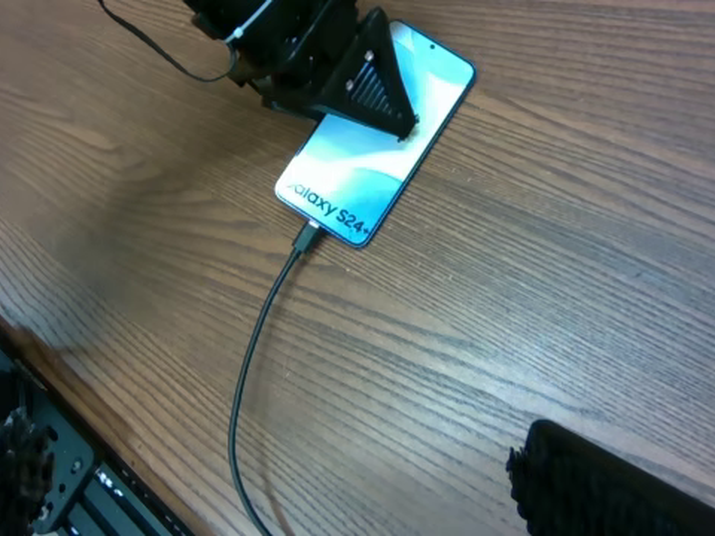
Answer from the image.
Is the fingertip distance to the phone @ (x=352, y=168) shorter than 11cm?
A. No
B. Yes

A.

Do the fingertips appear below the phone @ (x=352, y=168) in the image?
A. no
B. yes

B.

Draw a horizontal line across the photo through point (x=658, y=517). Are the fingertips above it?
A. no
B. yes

B.

